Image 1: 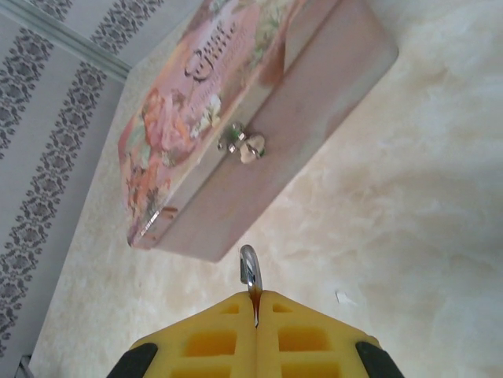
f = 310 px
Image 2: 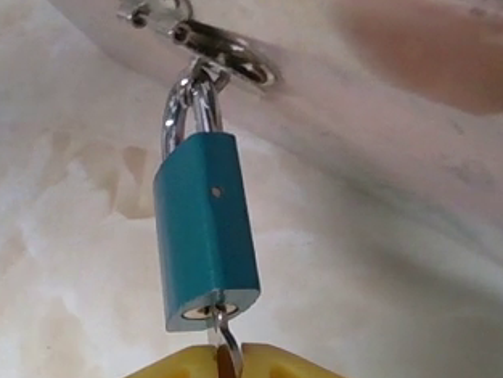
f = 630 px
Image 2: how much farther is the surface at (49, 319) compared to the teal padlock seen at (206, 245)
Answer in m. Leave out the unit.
0.087
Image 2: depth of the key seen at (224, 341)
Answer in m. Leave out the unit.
0.090
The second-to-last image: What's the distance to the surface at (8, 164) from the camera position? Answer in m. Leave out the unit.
0.671
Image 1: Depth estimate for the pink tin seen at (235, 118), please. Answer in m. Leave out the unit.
0.199
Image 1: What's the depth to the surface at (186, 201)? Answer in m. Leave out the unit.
0.227
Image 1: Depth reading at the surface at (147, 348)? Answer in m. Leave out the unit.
0.062
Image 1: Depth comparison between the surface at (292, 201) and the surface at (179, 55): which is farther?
surface at (179, 55)
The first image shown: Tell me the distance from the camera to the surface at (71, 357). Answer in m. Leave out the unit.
0.463
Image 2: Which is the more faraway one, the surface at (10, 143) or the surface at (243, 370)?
surface at (10, 143)
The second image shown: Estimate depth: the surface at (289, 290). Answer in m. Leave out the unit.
0.143
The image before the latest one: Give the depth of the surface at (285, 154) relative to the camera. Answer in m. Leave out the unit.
0.236
